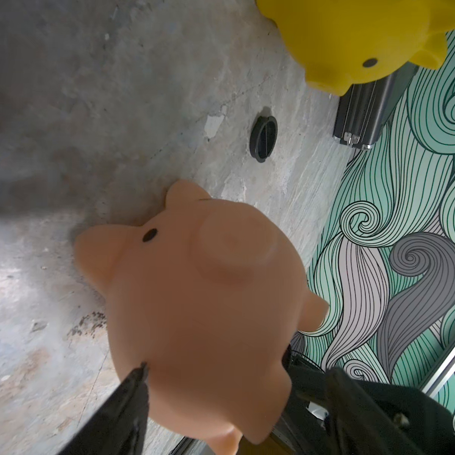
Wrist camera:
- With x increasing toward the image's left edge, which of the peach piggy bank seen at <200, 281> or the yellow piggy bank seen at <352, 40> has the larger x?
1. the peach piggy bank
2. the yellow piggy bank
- 1
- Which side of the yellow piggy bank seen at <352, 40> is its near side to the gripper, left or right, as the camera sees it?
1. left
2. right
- 1
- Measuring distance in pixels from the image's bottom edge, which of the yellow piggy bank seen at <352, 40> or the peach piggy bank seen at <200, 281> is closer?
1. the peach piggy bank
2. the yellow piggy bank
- 1
